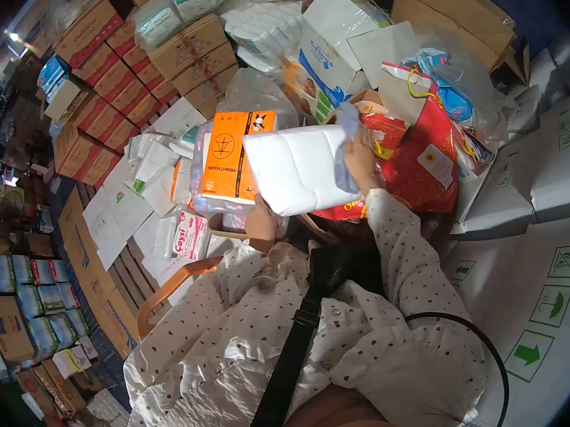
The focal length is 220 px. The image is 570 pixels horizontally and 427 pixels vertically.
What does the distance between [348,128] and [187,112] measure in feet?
5.177

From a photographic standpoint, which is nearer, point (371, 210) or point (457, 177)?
point (371, 210)

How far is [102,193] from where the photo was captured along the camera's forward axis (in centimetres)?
159.4

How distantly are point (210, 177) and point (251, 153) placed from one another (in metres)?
0.251

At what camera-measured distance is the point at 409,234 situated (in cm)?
33.2

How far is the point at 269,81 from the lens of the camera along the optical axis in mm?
841

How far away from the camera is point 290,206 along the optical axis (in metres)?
0.485

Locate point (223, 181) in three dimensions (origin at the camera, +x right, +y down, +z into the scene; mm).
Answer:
(-190, -98, 658)

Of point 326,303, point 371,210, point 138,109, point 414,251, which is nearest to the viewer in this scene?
point 326,303

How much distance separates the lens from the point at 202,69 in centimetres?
105.3

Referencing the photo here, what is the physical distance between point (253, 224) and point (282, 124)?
38.9cm

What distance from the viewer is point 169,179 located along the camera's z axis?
4.213 feet

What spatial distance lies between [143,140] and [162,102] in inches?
21.77

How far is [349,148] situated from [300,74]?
758mm

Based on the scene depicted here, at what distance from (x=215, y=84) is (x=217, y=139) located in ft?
3.127

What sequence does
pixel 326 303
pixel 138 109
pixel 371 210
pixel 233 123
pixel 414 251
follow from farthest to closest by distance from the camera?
pixel 138 109 → pixel 233 123 → pixel 371 210 → pixel 414 251 → pixel 326 303

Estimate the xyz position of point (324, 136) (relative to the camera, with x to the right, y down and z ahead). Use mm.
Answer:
(96, -187, 500)

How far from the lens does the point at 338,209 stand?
579 millimetres

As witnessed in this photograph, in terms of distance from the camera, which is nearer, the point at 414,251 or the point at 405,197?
the point at 414,251

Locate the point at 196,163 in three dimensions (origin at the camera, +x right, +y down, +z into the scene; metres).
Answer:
(-0.366, -0.206, 0.834)

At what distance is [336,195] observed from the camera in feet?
1.639

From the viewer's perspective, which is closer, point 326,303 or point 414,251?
point 326,303

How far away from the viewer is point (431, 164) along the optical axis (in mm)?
494
